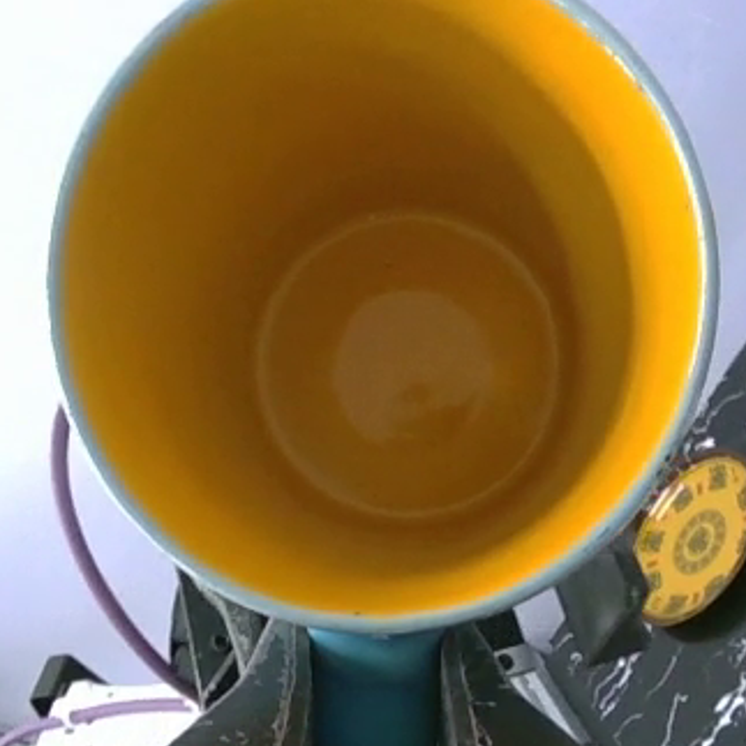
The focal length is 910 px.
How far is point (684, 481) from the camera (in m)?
0.75
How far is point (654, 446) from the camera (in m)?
0.10
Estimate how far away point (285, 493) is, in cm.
15.1
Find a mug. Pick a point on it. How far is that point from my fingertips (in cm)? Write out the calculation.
Where the fingertips would meet: pixel (381, 626), depth ≈ 14.9 cm
Mug: pixel (386, 257), depth ≈ 16.1 cm
Ahead = object depth − fingertip depth = 16.1 − 14.9 = 1.2 cm
Right of the fingertips ≈ 0.1 cm
Down from the fingertips ≈ -6.4 cm
Distance = √(ahead² + right² + down²) = √(1.2² + 0.1² + (-6.4)²) = 6.5 cm
